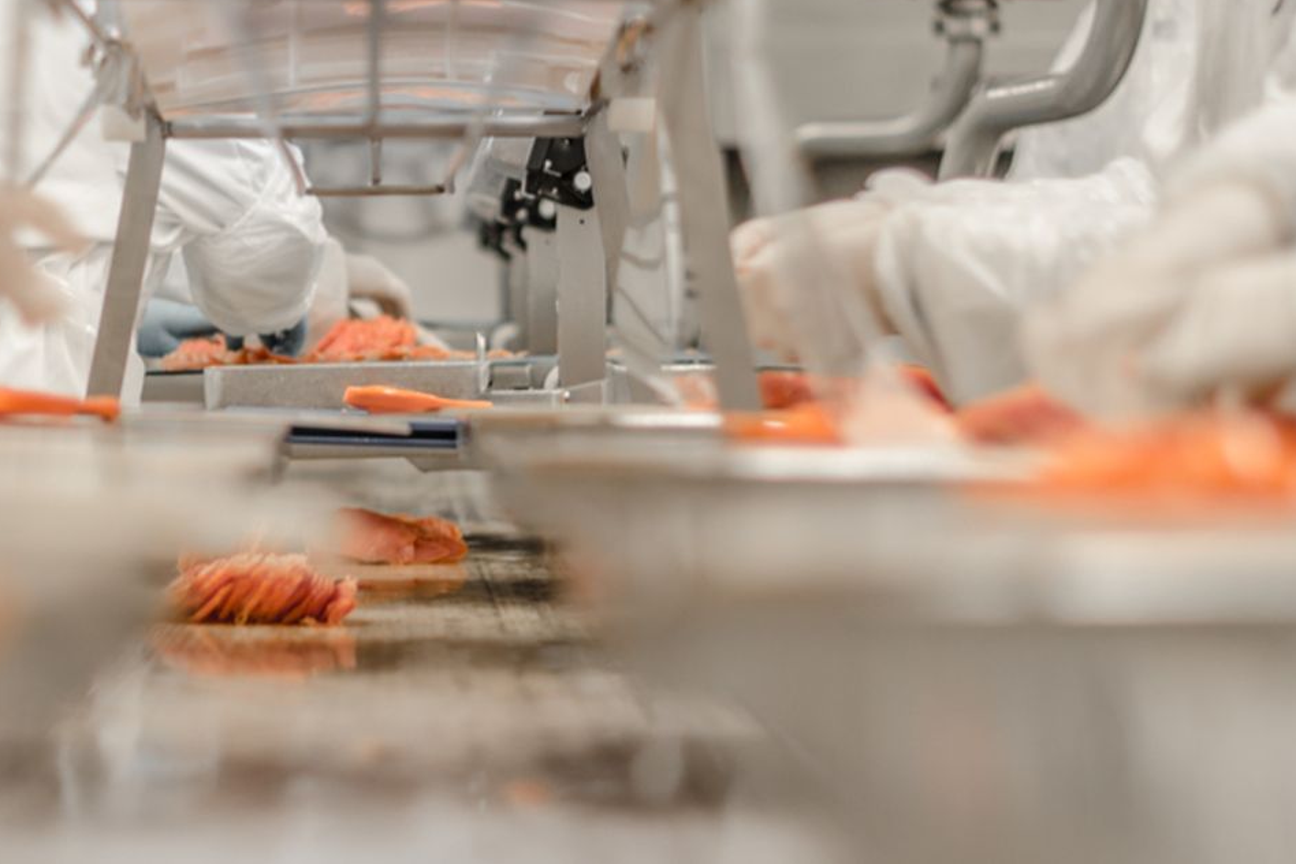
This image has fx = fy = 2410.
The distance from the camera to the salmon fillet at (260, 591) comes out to 1.80 meters.
